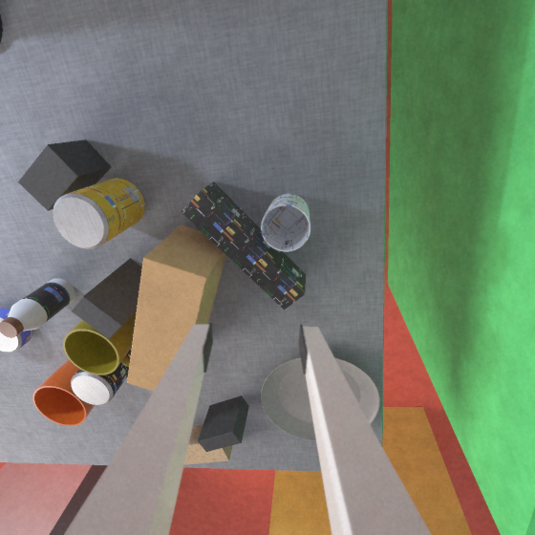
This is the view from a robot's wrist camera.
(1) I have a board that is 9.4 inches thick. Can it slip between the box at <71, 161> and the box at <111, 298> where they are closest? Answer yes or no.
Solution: no
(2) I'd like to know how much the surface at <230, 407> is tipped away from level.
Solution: 90 deg
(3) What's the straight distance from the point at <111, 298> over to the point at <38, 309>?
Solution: 6.1 inches
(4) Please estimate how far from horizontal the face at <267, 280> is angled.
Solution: 0 deg
